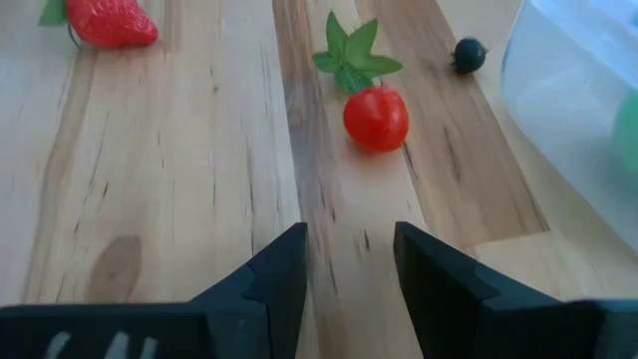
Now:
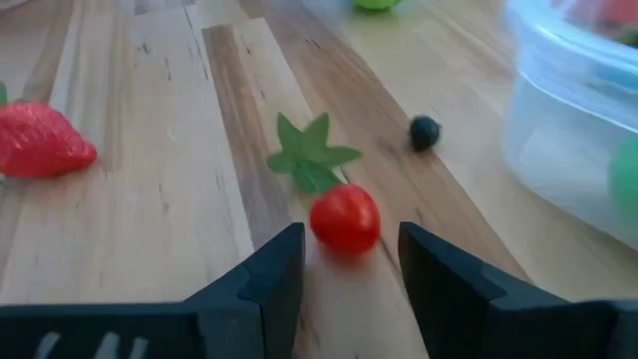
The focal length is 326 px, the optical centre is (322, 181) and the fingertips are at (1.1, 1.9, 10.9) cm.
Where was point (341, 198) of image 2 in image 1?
[375, 99]
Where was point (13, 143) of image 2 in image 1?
[90, 8]
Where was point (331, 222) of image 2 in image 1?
[363, 119]
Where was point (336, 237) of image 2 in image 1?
[365, 133]
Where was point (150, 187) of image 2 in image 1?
[202, 71]
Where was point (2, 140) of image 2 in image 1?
[82, 3]
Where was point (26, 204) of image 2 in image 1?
[97, 69]
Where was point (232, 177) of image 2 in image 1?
[278, 71]
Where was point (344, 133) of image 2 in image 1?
[389, 45]
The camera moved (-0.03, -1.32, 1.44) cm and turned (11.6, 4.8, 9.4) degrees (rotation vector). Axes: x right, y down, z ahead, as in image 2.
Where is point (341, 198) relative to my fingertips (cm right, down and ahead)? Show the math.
Match in image 1: (375, 99)
Lens distortion: small
Corrected for the turn = (375, 99) rotated by (-11.6, -4.8, -9.4) degrees = (338, 162)
Shift in y = 162 - 198 = -36 px
Pixels from centre = 162 - 181 = -19 px
Depth = (focal length · move down - pixels from centre · move ahead) / shift = (326 · (-1.32) - (-19) · 1.44) / (-36) = (-430.32 - (-27.36)) / (-36) = -402.96 / (-36) = 11.2 cm
Right of the camera = (x - centre x) · depth / focal length = (341 - 322) · 11.2 / 326 = 0.7 cm
Down from the camera = (y - centre y) · depth / focal length = (198 - 181) · 11.2 / 326 = 0.6 cm
Offset = (right, down, depth) - fingertips = (0.7, 0.6, 11.2) - (1.1, 1.9, 10.9) = (-0.4, -1.3, 0.3) cm
Between the fingers? maybe
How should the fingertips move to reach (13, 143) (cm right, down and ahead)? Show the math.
Match in image 1: (90, 8)
Lens distortion: small
Corrected for the turn = (90, 8) rotated by (-11.6, -4.8, -9.4) degrees = (45, 117)
Shift in x = 45 - 13 = 32 px
Pixels from centre = 45 - 322 = -277 px
Depth = (focal length · move right - pixels from centre · move ahead) / shift = (326 · (-0.03) - (-277) · 1.44) / 32 = (-9.78 - (-398.88)) / 32 = 389.1 / 32 = 12.2 cm
Right of the camera ≈ -11.7 cm
Down from the camera ≈ -1.5 cm
Offset = (right, down, depth) - fingertips = (-11.7, -1.5, 12.2) - (1.1, 1.9, 10.9) = (-12.8, -3.4, 1.3) cm
Between the fingers? no
